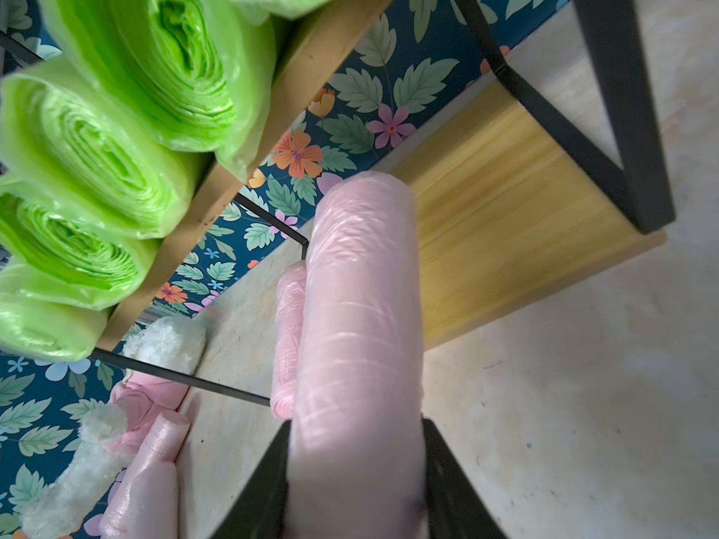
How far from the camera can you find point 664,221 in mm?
144

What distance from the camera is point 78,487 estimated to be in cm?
42.6

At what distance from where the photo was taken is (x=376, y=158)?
1.416 ft

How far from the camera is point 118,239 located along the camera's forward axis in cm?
11.4

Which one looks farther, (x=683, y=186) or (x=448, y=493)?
(x=683, y=186)

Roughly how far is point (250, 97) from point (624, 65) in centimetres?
10.9

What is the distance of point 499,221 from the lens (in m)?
0.216

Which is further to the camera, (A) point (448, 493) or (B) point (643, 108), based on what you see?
(B) point (643, 108)

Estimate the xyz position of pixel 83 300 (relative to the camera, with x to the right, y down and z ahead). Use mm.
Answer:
(-127, 13, 137)

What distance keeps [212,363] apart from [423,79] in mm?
498

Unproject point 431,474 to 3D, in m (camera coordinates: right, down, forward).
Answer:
(0.019, 0.050, 0.082)

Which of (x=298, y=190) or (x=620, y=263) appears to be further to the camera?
(x=298, y=190)

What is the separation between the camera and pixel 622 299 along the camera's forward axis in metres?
0.159

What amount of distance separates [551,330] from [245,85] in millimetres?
183

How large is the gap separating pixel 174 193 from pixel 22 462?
774mm

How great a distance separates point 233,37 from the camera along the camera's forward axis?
6.9 centimetres

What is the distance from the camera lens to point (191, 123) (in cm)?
9.6
